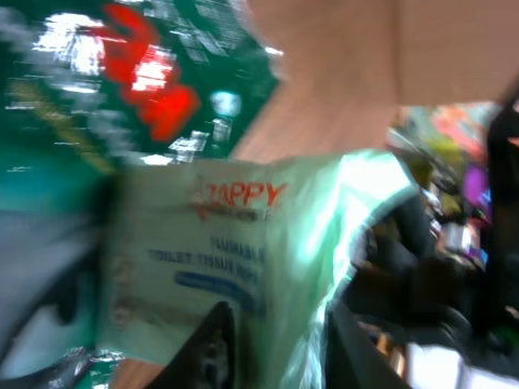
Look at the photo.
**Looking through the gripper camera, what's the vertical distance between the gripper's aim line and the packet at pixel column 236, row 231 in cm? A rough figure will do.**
2 centimetres up.

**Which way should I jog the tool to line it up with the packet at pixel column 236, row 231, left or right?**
Left.

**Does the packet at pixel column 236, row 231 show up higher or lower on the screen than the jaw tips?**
Higher.

